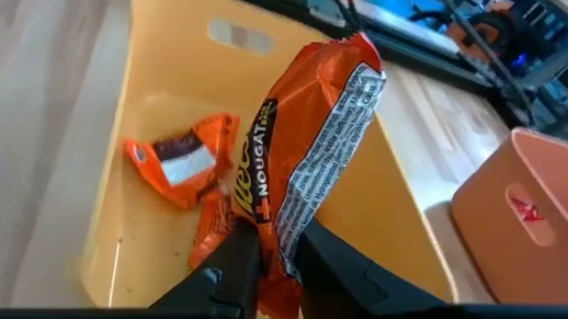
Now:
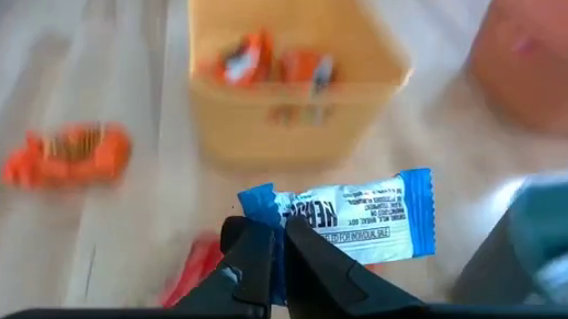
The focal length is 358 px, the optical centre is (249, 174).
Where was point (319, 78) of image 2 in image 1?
hidden
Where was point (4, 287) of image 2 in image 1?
out of view
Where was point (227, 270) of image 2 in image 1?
on the gripper
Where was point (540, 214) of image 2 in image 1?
out of view
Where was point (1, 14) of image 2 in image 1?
out of view
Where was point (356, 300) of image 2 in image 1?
on the gripper
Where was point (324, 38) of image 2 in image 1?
hidden
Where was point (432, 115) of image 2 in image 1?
hidden
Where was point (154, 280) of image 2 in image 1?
out of view
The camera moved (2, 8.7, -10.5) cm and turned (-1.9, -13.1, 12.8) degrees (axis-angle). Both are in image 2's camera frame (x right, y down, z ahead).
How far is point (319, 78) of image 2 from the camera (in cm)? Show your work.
In image 1: hidden, so can't triangulate
Estimated depth ≈ 29.3 cm
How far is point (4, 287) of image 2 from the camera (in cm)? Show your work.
In image 1: out of view, so can't triangulate
Estimated depth ≈ 19.6 cm
